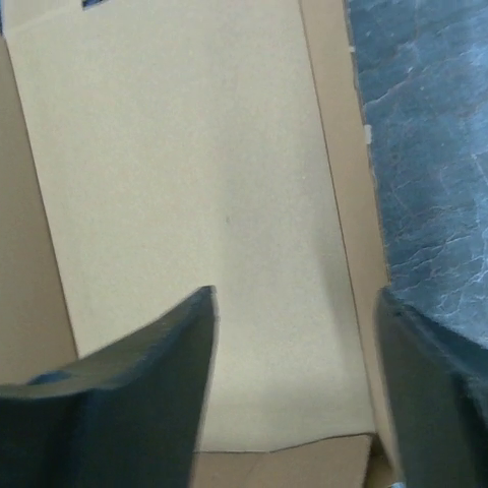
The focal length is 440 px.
Q: Compared with the jaws, is the box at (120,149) on the left or the right?
A: Left
Q: 6.8 cm forward along the gripper axis — would that still leave it short of the box? True or false?
A: True
